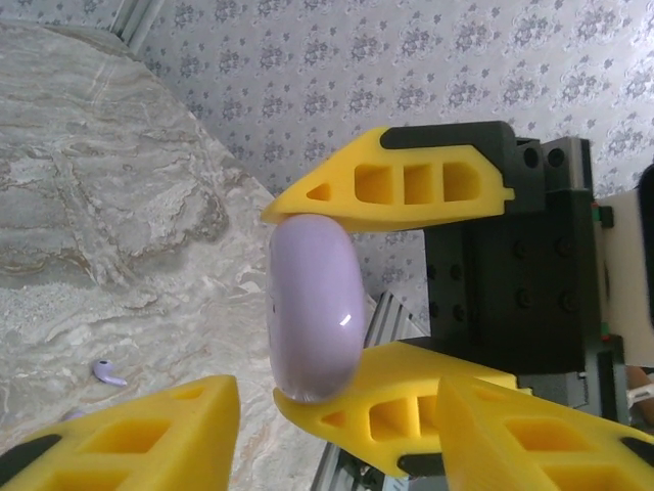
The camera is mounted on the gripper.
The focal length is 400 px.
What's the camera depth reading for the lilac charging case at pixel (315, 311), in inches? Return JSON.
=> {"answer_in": 3.3}
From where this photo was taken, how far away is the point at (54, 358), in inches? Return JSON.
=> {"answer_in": 13.7}
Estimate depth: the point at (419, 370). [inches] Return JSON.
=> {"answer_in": 4.5}
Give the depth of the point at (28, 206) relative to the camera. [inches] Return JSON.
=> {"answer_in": 16.3}
